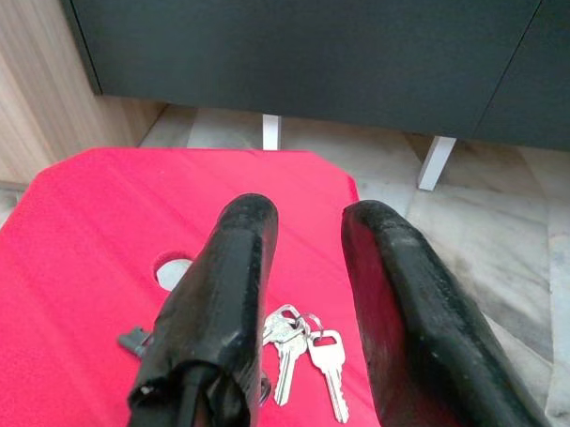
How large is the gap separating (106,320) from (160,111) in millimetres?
959

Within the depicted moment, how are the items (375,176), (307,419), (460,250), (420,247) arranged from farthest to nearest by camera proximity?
(375,176), (460,250), (307,419), (420,247)

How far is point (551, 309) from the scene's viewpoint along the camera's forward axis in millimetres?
734

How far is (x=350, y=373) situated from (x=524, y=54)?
0.641 m

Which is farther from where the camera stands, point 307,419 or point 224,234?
point 307,419

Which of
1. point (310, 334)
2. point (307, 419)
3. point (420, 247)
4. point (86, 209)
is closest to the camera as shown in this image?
point (420, 247)

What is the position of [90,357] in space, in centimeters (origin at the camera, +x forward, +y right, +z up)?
(19.9, -10.4, -7.7)

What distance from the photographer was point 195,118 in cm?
108.9

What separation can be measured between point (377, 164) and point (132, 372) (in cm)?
88.6

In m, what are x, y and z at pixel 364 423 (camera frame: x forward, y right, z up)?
(0.178, 0.038, -0.100)

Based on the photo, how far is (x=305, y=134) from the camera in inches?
41.66

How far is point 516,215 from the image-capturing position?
0.891 meters

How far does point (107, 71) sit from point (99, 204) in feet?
1.887

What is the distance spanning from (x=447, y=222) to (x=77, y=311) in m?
0.817

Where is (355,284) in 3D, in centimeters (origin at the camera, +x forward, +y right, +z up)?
(8.7, 1.6, -1.6)

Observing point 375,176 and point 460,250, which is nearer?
point 460,250

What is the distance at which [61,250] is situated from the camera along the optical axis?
247 millimetres

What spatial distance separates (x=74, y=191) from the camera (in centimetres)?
28.3

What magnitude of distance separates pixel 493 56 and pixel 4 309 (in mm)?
717

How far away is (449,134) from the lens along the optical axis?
735 mm

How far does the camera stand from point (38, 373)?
7.56 inches

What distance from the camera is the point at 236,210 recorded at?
0.277 feet

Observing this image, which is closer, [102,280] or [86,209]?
[102,280]
